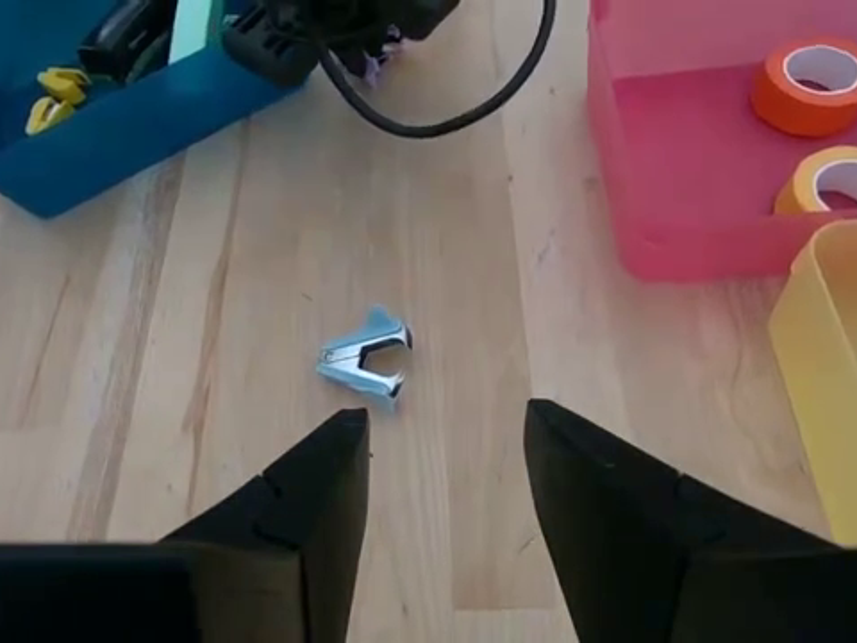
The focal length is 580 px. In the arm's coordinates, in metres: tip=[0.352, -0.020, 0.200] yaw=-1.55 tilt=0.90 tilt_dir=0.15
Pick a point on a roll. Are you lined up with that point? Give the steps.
Roll: pixel (822, 74)
Where the gripper would land if it went straight down: (479, 572)
Offset right in the image ≈ 0.236 m
Offset up in the image ≈ 0.281 m
Image right, in the arm's axes = (cos(yaw), sin(yaw)) = (cos(-1.55), sin(-1.55)) = (0.021, -1.000)
Image up, in the arm's axes = (-sin(yaw), cos(yaw)) = (1.000, 0.021)
Move = offset right · image right + offset up · image up = 0.236 · (0.021, -1.000) + 0.281 · (1.000, 0.021) = (0.286, -0.230) m
New position = tip + move = (0.352, -0.020) + (0.286, -0.230) = (0.638, -0.250) m
Length of the move = √(0.286² + (-0.230)²) = 0.367 m
Lined up (within 0.02 m)? 0.367 ≥ 0.02, so no
